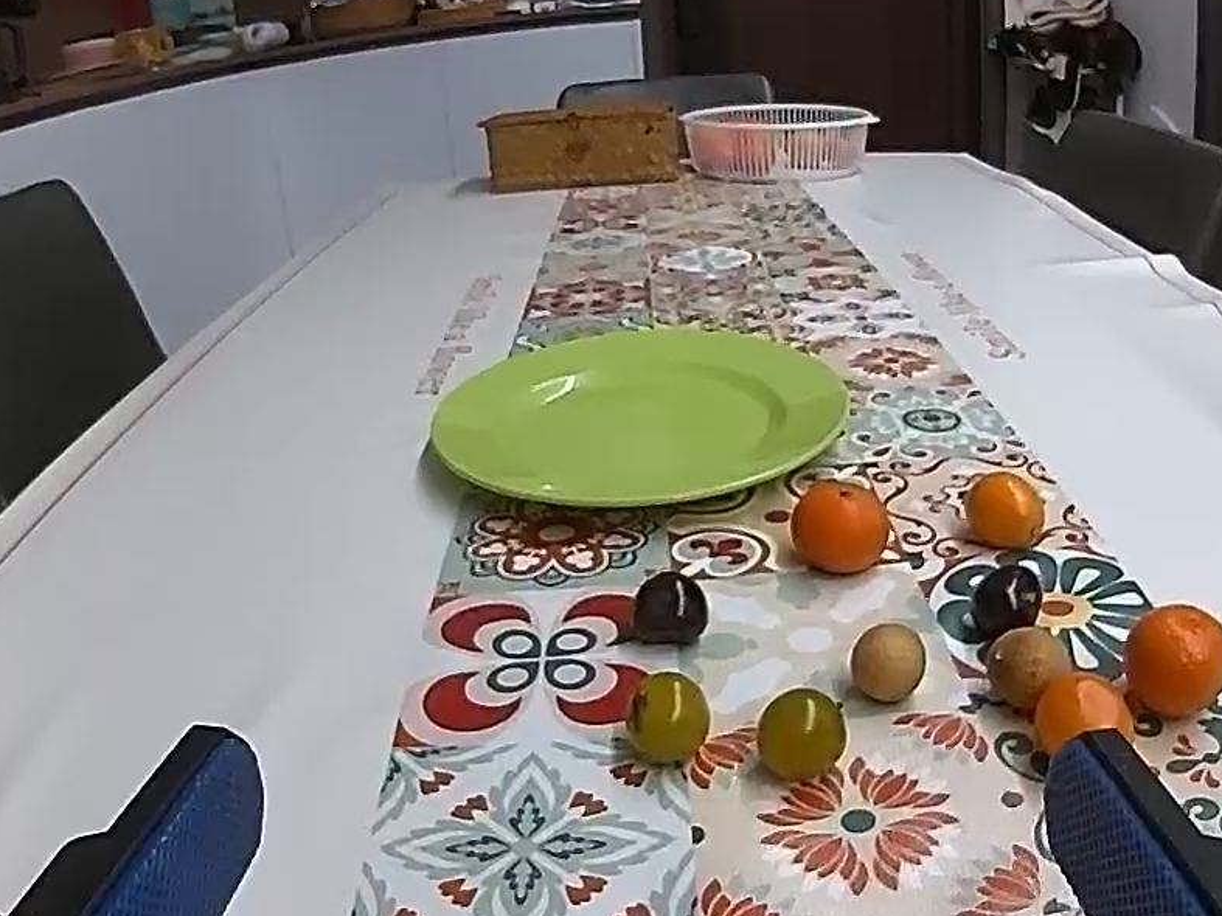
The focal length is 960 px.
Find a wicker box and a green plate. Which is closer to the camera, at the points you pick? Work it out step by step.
Wicker box: at (539, 148), depth ≈ 120.3 cm
Green plate: at (668, 413), depth ≈ 52.9 cm
Compare the depths: 52.9 < 120.3
Closer: green plate
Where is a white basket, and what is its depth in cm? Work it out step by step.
Position in the image: (746, 140)
Opposite edges: (686, 146), (866, 138)
Size in pixels = √((866 - 686)² + (146 - 138)²) = 180 px
Physical size ≈ 23.8 cm
Depth = focal length · physical size / size in pixels = 960 · 23.8 / 180 = 126.9 cm
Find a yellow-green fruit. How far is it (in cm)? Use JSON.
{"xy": [668, 708], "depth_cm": 28.8}
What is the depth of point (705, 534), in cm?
42.0
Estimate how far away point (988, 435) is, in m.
0.49
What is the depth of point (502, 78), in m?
2.04
